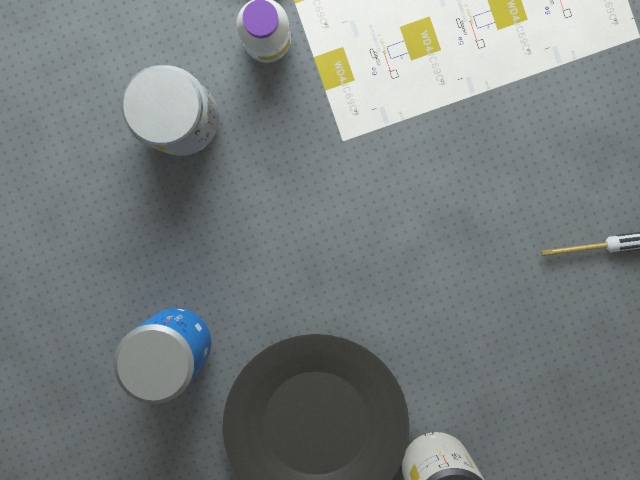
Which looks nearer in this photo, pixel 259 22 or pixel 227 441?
pixel 259 22

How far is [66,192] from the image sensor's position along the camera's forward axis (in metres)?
0.822

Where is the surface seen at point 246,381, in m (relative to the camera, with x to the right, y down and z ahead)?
(-0.069, 0.133, 0.814)

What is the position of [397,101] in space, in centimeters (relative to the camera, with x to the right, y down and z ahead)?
(7.3, -13.1, 81.9)

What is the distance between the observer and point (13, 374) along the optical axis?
2.722ft

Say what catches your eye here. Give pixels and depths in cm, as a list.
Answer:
- jar [170,110]: 71.1 cm
- plate [315,413]: 82.7 cm

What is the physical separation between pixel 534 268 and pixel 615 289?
80 millimetres

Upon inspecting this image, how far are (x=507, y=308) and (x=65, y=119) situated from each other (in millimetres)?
457

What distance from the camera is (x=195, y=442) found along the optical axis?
0.832 metres

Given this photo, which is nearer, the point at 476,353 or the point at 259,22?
the point at 259,22

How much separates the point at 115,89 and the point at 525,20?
15.46 inches

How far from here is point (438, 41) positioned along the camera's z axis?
81.6cm

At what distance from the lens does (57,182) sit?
822 mm

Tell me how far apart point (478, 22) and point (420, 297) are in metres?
0.266

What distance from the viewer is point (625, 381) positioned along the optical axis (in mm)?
830

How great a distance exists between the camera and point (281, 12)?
0.746m

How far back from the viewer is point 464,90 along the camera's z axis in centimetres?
81.8
